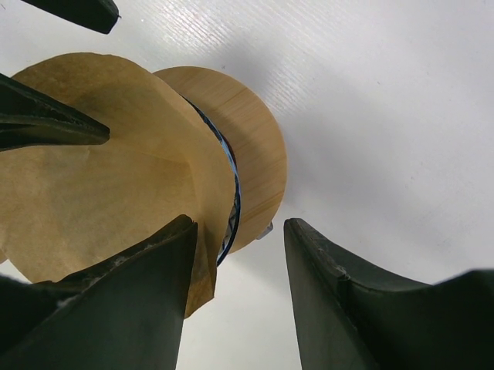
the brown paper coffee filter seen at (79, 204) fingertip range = 7.6 centimetres.
